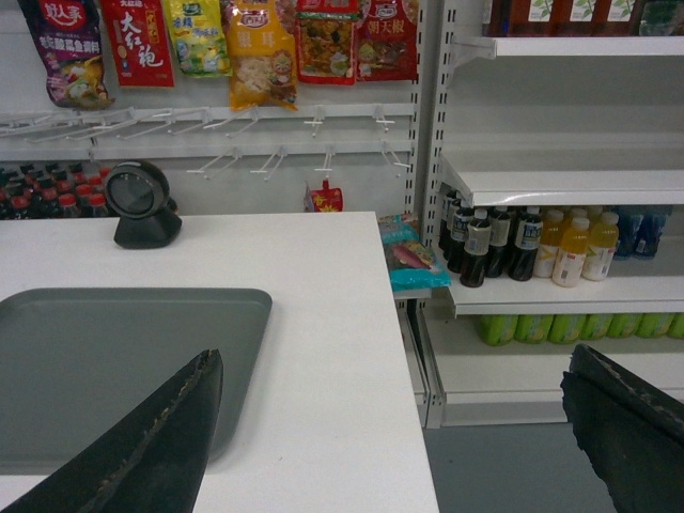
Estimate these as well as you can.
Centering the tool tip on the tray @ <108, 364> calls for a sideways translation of 26.7 centimeters to the left.
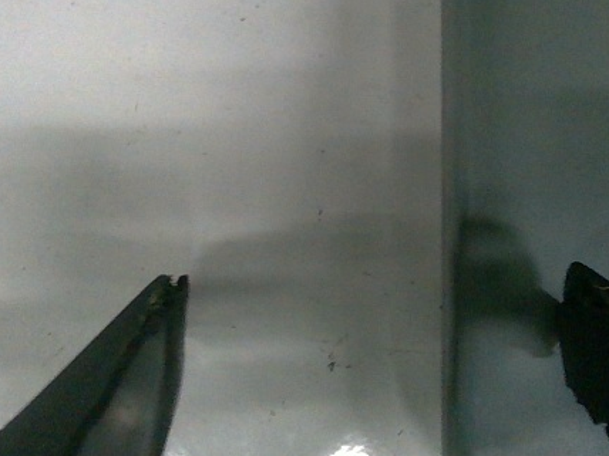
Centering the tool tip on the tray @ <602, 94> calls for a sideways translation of 4.6 centimeters to the right.
